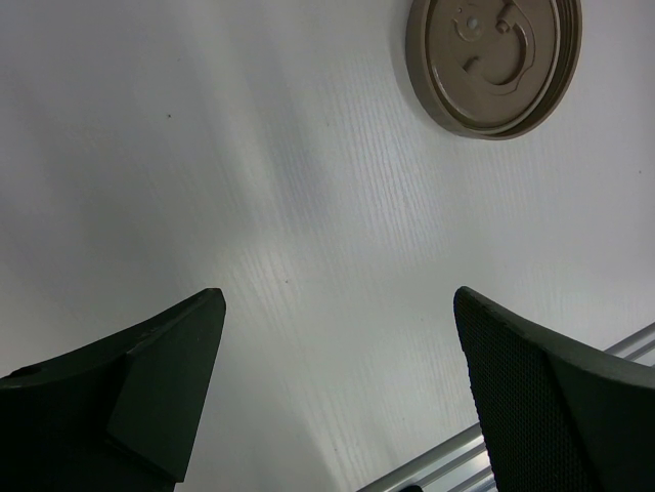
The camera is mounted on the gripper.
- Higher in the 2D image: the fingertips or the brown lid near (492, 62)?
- the brown lid near (492, 62)
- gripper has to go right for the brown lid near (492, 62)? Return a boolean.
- true
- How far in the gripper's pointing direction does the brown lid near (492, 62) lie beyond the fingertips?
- 16.8 cm
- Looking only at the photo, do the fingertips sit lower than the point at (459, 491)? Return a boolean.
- false
